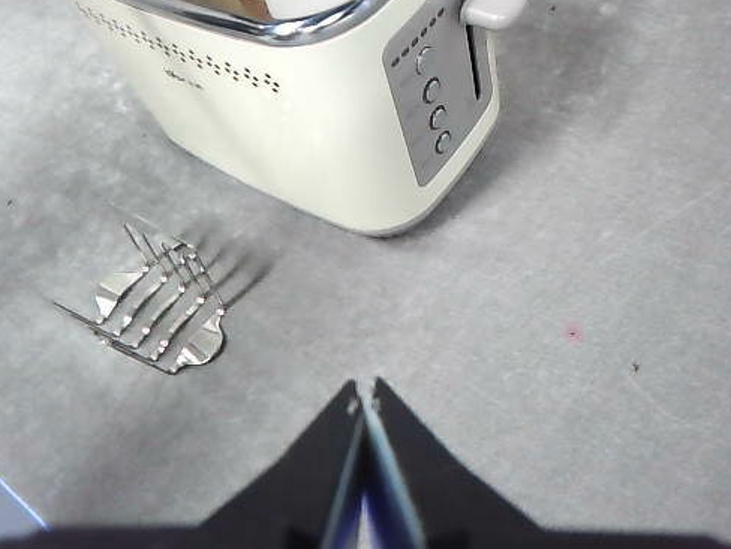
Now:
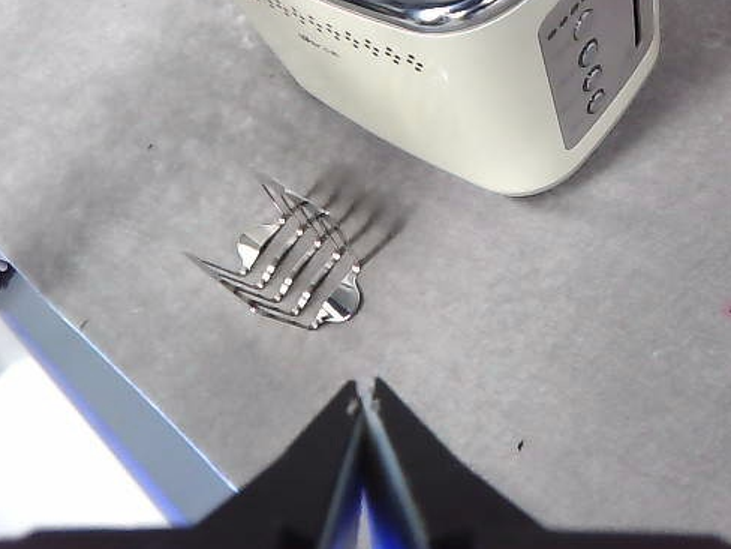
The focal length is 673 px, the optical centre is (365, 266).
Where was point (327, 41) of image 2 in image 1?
[190, 72]
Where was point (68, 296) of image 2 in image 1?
out of view
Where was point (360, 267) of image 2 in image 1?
[224, 310]
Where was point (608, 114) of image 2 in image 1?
[457, 159]
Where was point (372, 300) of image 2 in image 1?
[235, 342]
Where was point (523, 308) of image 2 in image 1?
[384, 341]
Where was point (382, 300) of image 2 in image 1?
[246, 341]
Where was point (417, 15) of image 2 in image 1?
[272, 31]
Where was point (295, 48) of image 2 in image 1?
[163, 90]
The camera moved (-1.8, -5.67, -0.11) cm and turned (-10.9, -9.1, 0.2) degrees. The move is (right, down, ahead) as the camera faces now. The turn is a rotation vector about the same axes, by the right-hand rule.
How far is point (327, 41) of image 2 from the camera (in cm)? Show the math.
Match in image 1: (190, 72)
Lens distortion: small
With the camera's turn undone = (190, 72) rotated by (10.9, 9.1, -0.2) degrees = (291, -68)
Disparity in y = -68 - 41 = -109 px
Pixels from centre = -68 - 266 = -334 px
Depth = (focal length · move down - pixels from centre · move ahead) / disparity = (673 · (-5.67) - (-334) · (-0.11)) / (-109) = (-3815.91 - 36.74) / (-109) = -3852.65 / (-109) = 35.3 cm
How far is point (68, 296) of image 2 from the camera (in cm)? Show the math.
Match in image 1: out of view, so can't triangulate
Depth by eye ≈ 54.5 cm
